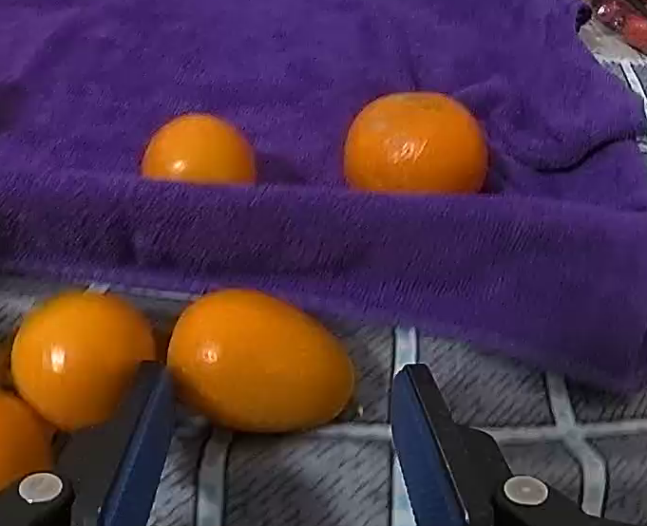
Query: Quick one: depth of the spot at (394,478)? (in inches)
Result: 4.9 in
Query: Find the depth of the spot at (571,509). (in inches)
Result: 2.9 in
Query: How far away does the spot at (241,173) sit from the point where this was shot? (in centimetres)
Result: 15.1 cm
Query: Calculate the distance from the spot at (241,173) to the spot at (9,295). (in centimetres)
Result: 7.4 cm
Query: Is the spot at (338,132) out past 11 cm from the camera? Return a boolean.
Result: true
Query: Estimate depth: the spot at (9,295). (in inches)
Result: 5.8 in
